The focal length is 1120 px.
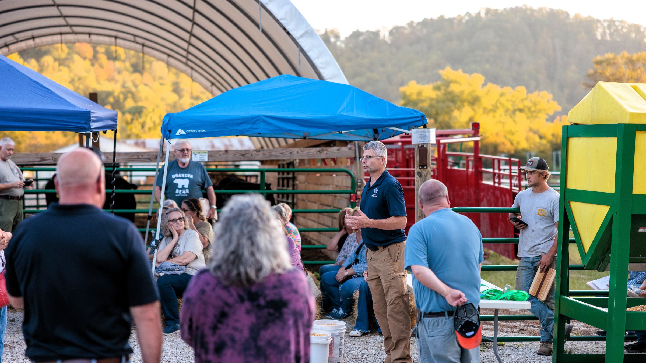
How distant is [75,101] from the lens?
12.2 m

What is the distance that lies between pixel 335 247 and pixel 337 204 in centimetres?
527

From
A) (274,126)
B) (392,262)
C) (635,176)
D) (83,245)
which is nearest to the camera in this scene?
(83,245)

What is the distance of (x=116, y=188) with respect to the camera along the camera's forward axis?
22.0 m

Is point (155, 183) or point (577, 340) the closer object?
point (577, 340)

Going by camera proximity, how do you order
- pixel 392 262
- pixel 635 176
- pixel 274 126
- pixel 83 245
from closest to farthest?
pixel 83 245
pixel 635 176
pixel 392 262
pixel 274 126

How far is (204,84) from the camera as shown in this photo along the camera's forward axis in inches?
1446

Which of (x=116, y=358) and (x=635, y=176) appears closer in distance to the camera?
(x=116, y=358)

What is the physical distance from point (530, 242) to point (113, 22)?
20.4 m

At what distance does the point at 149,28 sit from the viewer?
95.1 feet

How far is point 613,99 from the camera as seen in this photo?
25.7ft

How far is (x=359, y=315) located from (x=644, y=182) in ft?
17.6

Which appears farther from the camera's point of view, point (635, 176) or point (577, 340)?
point (577, 340)

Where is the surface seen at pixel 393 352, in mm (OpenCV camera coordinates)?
(599, 1449, 9453)

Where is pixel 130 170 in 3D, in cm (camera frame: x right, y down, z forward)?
(-340, -20, 1969)

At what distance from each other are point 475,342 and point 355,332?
5.49 m

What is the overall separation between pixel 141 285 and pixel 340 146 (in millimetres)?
16656

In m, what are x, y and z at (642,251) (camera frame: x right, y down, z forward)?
(2.33, 0.51, 8.14)

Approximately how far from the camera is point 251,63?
2605 cm

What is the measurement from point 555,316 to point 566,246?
58 centimetres

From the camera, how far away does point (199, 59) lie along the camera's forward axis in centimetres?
3234

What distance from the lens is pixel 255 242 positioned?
4262 mm

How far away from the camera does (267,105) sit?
13.4 meters
